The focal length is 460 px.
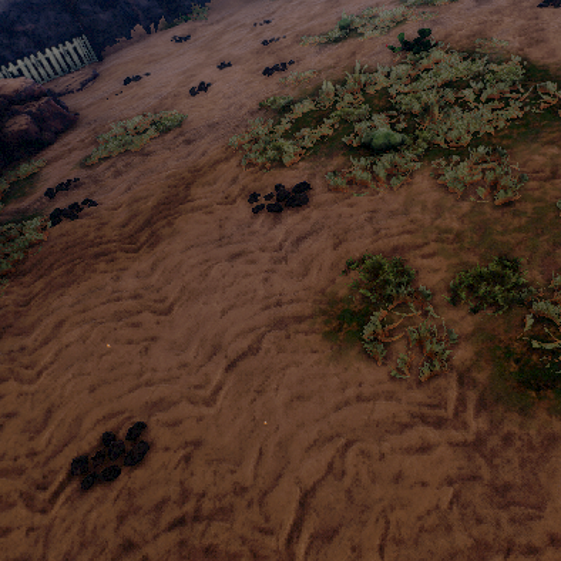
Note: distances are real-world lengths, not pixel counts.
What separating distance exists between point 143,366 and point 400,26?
9736 mm

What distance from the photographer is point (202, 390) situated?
4054 mm

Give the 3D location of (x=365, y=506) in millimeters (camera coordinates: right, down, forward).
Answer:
(548, 1421, 2986)

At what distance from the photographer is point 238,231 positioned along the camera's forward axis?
5752 millimetres

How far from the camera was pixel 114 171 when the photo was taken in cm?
833

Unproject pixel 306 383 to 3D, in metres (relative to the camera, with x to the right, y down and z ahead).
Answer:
(0.23, 0.83, 3.79)

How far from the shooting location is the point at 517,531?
260 cm

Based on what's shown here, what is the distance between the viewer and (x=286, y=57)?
35.3 ft

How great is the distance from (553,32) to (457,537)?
8421mm

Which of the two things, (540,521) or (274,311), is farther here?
(274,311)

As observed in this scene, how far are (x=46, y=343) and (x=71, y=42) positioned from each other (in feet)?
55.6

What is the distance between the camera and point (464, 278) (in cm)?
398

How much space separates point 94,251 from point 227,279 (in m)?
2.23

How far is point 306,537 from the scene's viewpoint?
9.69 ft

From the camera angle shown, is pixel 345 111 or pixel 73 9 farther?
pixel 73 9

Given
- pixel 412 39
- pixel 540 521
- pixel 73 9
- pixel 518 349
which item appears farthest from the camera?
pixel 73 9

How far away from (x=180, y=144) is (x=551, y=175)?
6.25 meters

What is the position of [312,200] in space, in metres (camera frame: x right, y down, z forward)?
(0.43, -1.06, 5.82)

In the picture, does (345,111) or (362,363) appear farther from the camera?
(345,111)

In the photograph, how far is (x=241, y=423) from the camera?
371 cm

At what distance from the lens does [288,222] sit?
5.57 metres

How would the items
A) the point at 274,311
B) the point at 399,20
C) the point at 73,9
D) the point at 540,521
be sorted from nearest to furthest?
the point at 540,521
the point at 274,311
the point at 399,20
the point at 73,9

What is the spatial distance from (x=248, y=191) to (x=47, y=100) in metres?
7.81
